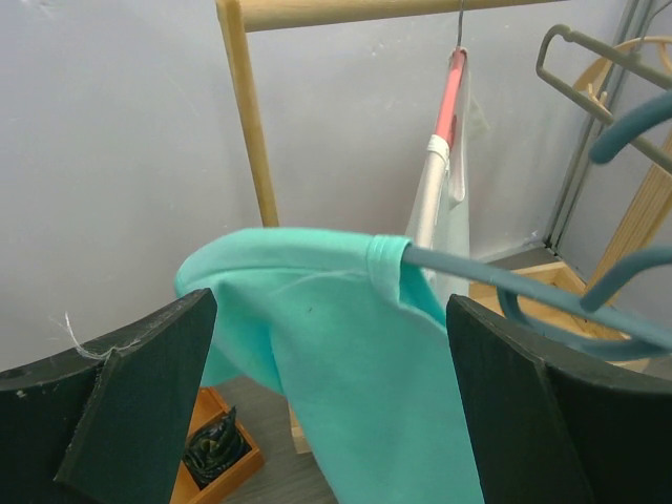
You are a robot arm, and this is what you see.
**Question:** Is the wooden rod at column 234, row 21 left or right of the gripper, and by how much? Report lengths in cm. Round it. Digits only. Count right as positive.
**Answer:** -7

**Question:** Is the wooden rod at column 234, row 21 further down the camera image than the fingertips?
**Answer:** no

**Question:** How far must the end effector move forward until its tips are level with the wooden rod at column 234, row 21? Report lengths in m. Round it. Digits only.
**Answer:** 0.24

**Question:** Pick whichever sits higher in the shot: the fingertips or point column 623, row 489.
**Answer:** the fingertips

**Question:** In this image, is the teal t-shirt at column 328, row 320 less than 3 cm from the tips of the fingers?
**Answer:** no

